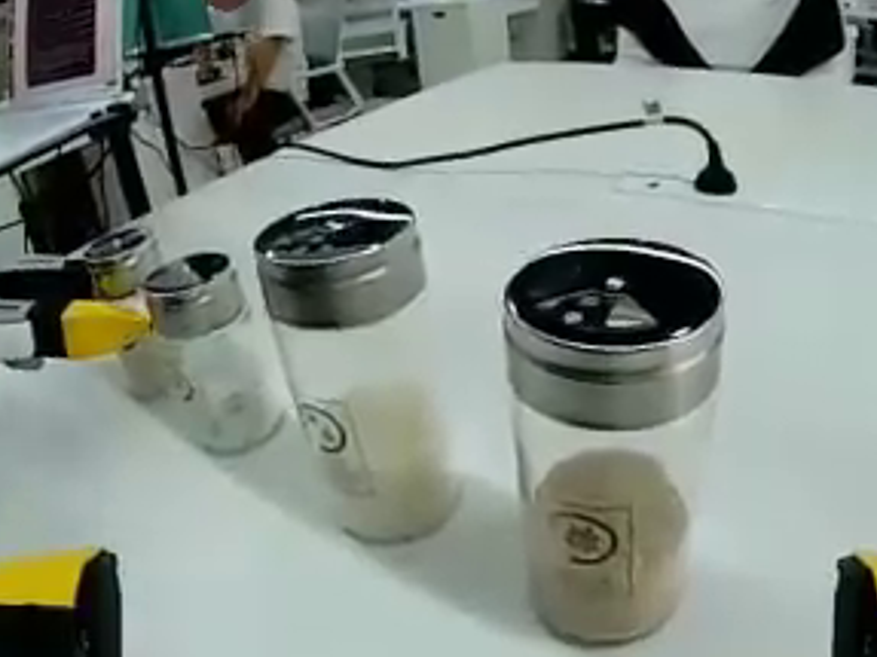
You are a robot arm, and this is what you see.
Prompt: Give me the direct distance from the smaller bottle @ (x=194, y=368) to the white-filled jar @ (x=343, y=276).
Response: ~12.2 cm

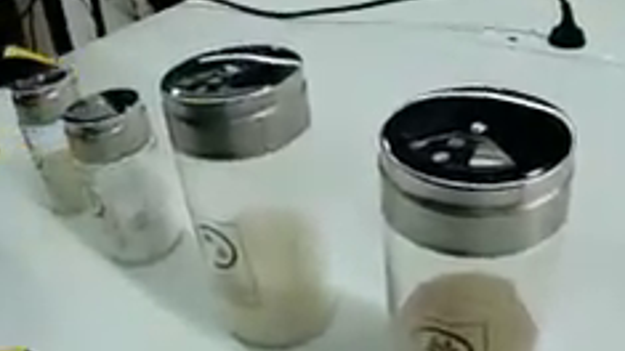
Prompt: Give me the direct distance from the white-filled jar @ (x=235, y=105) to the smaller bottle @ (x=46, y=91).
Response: ~18.1 cm

